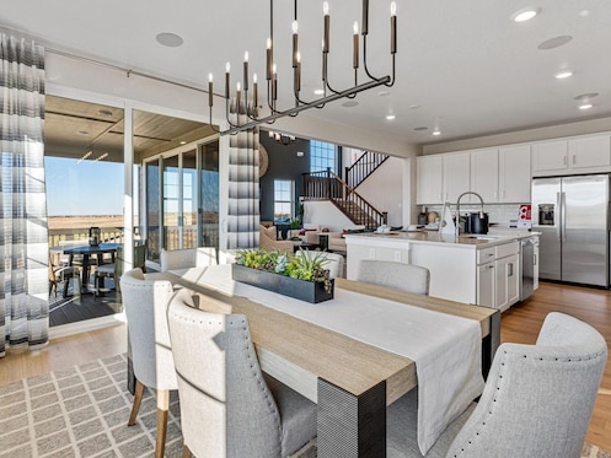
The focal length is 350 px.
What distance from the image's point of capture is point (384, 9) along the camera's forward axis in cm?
259

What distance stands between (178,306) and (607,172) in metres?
6.77

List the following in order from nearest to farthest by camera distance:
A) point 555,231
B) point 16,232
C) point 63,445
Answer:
point 63,445
point 16,232
point 555,231

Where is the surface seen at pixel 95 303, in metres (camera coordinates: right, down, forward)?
(-2.38, 0.84, 3.69)

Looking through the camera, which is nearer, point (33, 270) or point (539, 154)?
point (33, 270)

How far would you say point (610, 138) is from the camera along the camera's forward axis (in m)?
5.66

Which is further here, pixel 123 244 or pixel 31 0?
pixel 123 244

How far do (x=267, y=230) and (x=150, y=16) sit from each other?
4947mm

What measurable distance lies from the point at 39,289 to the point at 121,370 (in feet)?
3.47

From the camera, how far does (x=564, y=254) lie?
19.6 feet

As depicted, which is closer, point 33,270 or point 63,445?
point 63,445

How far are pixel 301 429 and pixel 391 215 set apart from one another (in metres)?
9.67

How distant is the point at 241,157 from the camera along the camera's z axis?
4330mm

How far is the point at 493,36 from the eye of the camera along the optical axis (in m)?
3.09

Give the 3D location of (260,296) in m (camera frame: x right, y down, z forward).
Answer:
(-0.26, 0.37, 1.89)

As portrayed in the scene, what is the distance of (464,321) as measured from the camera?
1.55 metres

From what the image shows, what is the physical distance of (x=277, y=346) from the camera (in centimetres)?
125

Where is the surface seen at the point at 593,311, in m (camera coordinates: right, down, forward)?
(3.38, 0.97, 4.53)

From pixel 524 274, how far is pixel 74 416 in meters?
4.91

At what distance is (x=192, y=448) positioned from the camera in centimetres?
125

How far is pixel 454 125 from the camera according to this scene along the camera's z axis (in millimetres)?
6185

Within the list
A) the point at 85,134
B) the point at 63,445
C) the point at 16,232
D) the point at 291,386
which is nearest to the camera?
the point at 291,386

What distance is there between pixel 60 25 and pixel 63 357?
8.83 ft
